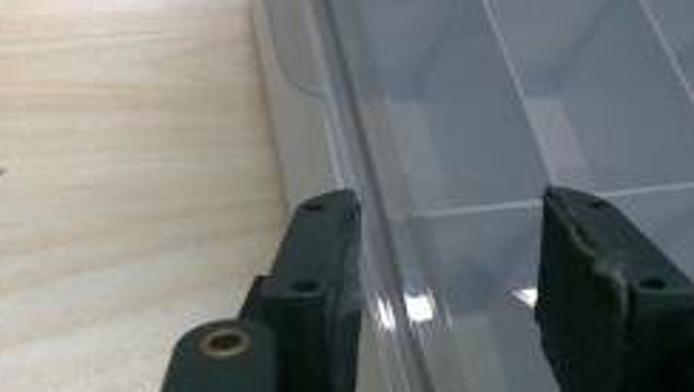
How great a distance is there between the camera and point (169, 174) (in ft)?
0.647

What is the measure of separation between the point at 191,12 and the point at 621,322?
19.7 cm

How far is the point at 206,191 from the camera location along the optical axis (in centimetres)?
19.7

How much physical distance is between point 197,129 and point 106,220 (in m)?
0.041

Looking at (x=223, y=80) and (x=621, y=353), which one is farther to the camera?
(x=223, y=80)

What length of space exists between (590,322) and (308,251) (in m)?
0.038

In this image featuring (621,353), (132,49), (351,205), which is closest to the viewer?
(621,353)

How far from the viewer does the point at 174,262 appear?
185 millimetres

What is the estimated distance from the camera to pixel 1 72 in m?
0.201

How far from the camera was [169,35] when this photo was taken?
22.1 centimetres

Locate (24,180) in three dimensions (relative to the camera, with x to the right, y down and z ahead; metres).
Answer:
(-0.093, -0.005, 0.187)

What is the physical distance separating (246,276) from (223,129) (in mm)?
52

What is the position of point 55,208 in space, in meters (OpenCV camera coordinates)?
(-0.083, 0.004, 0.185)

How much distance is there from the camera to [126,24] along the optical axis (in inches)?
8.64

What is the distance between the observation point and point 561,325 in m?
0.089

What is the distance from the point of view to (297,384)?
0.073 metres

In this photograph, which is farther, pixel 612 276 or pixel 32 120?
pixel 32 120

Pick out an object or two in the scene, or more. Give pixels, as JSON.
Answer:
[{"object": "box", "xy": [684, 69]}]
